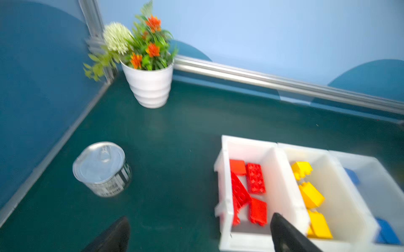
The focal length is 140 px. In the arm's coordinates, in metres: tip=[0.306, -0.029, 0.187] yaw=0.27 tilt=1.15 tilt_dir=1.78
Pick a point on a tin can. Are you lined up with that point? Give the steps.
Tin can: at (102, 169)
Spot straight below the gripper: (184, 241)
Gap right in the picture: about -0.136 m
Gap up in the picture: about 0.083 m
Picture right, in the arm's axes = (cos(yaw), sin(yaw)) = (cos(0.27), sin(0.27)) = (0.964, 0.267)
Picture up, in the arm's axes = (-sin(yaw), cos(yaw)) = (-0.267, 0.964)
Move = gap right * picture right + gap up * picture up = -0.136 * (0.964, 0.267) + 0.083 * (-0.267, 0.964) = (-0.153, 0.044) m
New position = tip + move = (0.306, -0.029) + (-0.153, 0.044) = (0.153, 0.015) m
Length of the move = sqrt((-0.153)^2 + 0.044^2) = 0.159 m
Lined up (within 0.02 m)? 0.159 >= 0.02, so no
